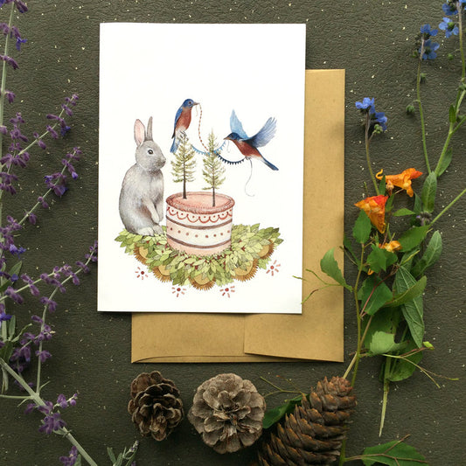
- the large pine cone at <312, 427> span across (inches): 1.4
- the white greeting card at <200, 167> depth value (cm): 38.3
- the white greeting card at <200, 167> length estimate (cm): 17.9
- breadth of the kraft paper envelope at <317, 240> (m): 0.130
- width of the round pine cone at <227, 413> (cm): 4.5
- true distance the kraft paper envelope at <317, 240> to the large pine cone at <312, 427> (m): 0.112
